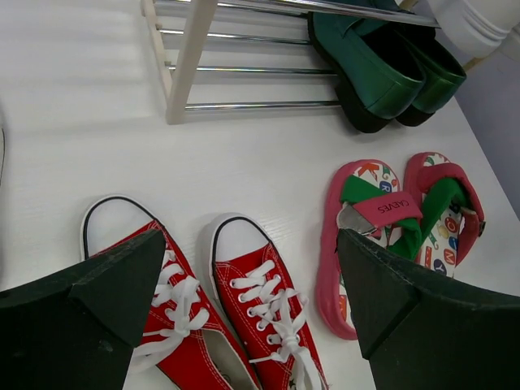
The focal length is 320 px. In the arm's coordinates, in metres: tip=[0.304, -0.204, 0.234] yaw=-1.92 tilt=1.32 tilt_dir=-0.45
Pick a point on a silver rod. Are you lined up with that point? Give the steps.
Silver rod: at (246, 38)
Where the gripper would land if lowered straight down: (196, 278)
Gap right in the image ≈ 0.061 m
Gap up in the image ≈ 0.382 m
Image right, in the arm's axes = (cos(yaw), sin(yaw)) = (cos(-1.92), sin(-1.92)) = (-0.342, -0.940)
Image up, in the arm's axes = (-sin(yaw), cos(yaw)) = (0.940, -0.342)
Move = gap right × image right + gap up × image up = 0.061 × (-0.342, -0.940) + 0.382 × (0.940, -0.342) = (0.338, -0.188) m
Target = tip + move = (0.304, -0.204) + (0.338, -0.188) = (0.642, -0.392) m
Length of the move = √(0.338² + (-0.188)²) = 0.387 m
Lined up (within 0.02 m)? 0.387 ≥ 0.02, so no
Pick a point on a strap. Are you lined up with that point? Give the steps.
Strap: at (367, 198)
Where the gripper would land if lowered straight down: (196, 278)
Gap right in the image ≈ 0.222 m
Gap up in the image ≈ 0.122 m
Image right, in the arm's axes = (cos(yaw), sin(yaw)) = (cos(-1.92), sin(-1.92)) = (-0.342, -0.940)
Image up, in the arm's axes = (-sin(yaw), cos(yaw)) = (0.940, -0.342)
Move = gap right × image right + gap up × image up = 0.222 × (-0.342, -0.940) + 0.122 × (0.940, -0.342) = (0.039, -0.250) m
Target = tip + move = (0.304, -0.204) + (0.039, -0.250) = (0.343, -0.454) m
Length of the move = √(0.039² + (-0.250)²) = 0.253 m
Lined up (within 0.02 m)? 0.253 ≥ 0.02, so no
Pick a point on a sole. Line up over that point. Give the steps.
Sole: at (360, 117)
Where the gripper would land if lowered straight down: (196, 278)
Gap right in the image ≈ 0.229 m
Gap up in the image ≈ 0.254 m
Image right, in the arm's axes = (cos(yaw), sin(yaw)) = (cos(-1.92), sin(-1.92)) = (-0.342, -0.940)
Image up, in the arm's axes = (-sin(yaw), cos(yaw)) = (0.940, -0.342)
Move = gap right × image right + gap up × image up = 0.229 × (-0.342, -0.940) + 0.254 × (0.940, -0.342) = (0.160, -0.302) m
Target = tip + move = (0.304, -0.204) + (0.160, -0.302) = (0.464, -0.506) m
Length of the move = √(0.160² + (-0.302)²) = 0.342 m
Already lined up (within 0.02 m)? 0.342 ≥ 0.02, so no
